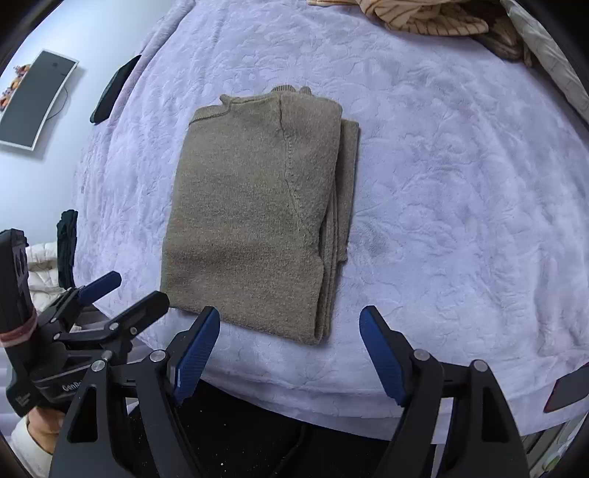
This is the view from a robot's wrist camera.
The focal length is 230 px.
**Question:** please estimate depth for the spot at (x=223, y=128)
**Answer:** approximately 0.24m

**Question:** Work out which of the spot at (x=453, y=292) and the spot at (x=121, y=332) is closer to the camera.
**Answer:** the spot at (x=121, y=332)

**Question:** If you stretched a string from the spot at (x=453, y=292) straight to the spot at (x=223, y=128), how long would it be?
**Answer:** approximately 0.30m

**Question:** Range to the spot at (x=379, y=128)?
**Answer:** approximately 0.20m

